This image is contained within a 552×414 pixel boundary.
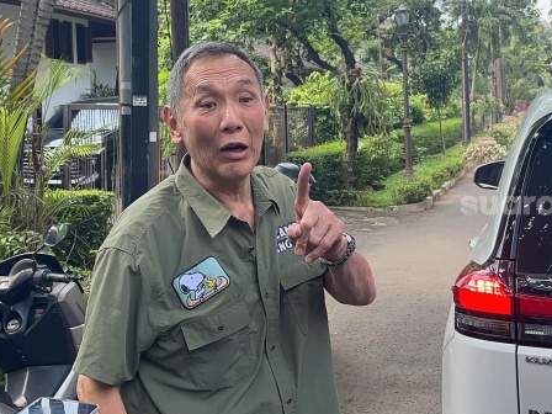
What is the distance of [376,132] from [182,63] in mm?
13105

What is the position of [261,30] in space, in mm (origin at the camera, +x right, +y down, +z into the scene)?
(-297, -3695, 16658)

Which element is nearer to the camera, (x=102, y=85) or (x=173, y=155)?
(x=173, y=155)

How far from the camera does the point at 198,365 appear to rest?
181 cm

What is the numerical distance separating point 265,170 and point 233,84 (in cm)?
39

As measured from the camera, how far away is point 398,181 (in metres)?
17.1

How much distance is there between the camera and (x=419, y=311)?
7.47 m

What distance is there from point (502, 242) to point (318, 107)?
15.4 m

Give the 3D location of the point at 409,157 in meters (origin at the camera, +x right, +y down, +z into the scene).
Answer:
(2.98, -1.11, 17.89)

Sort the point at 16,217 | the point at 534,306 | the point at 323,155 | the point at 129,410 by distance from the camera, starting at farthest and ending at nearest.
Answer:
the point at 323,155
the point at 16,217
the point at 534,306
the point at 129,410

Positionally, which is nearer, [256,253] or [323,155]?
[256,253]

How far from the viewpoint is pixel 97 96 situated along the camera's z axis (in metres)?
19.1

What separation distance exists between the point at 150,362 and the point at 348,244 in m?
0.55

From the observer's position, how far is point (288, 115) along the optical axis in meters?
15.9

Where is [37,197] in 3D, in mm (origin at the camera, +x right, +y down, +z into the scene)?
(-1609, -62, 5349)

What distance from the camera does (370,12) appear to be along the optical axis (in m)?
24.4

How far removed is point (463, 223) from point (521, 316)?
10.9 m

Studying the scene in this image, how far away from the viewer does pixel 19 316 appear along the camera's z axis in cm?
312

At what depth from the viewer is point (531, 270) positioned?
94.9 inches

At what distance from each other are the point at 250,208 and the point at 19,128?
3378mm

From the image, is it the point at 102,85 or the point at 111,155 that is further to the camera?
the point at 102,85

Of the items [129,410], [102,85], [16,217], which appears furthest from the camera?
[102,85]

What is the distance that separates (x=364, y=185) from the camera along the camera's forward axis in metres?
15.9
